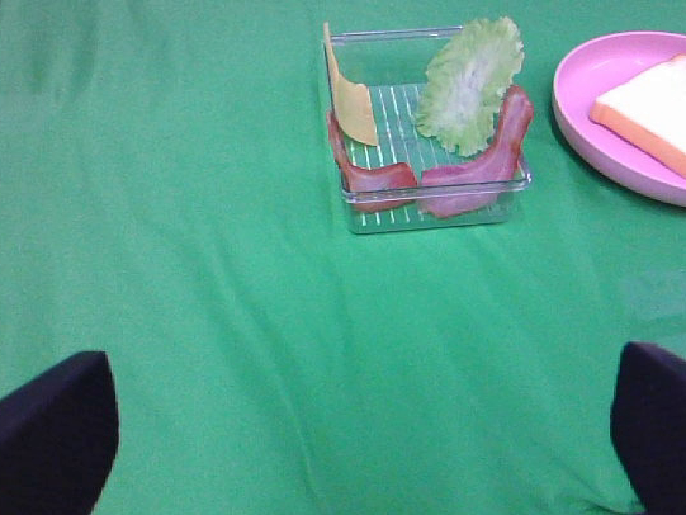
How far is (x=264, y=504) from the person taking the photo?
35.1 cm

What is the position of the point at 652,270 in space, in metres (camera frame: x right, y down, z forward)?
(0.220, 0.009, 0.442)

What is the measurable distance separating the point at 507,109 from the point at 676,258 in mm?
162

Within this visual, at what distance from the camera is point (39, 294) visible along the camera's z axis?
433mm

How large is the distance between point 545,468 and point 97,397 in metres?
0.308

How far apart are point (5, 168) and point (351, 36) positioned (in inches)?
11.85

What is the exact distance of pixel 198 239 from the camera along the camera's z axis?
462mm

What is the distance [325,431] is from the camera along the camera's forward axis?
375 mm

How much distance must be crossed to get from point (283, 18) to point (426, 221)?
304 mm

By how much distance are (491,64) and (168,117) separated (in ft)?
0.907

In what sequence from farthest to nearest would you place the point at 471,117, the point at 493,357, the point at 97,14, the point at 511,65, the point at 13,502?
the point at 97,14 > the point at 471,117 > the point at 511,65 > the point at 493,357 > the point at 13,502

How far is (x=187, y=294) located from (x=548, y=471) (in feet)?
0.828

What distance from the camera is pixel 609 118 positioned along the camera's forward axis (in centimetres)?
51.5

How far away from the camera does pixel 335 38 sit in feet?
1.755

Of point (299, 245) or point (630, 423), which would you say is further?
point (299, 245)

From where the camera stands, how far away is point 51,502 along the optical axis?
10.1 cm

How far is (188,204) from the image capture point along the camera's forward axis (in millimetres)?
482

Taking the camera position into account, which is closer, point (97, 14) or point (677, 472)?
point (677, 472)

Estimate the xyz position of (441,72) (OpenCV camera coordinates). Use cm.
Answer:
(8.7, -16.2, 54.0)

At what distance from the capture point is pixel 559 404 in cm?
38.3

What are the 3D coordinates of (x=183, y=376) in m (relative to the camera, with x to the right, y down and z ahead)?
(-0.099, 0.073, 0.396)

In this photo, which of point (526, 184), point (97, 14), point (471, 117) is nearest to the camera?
point (526, 184)

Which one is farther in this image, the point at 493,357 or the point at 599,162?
the point at 599,162
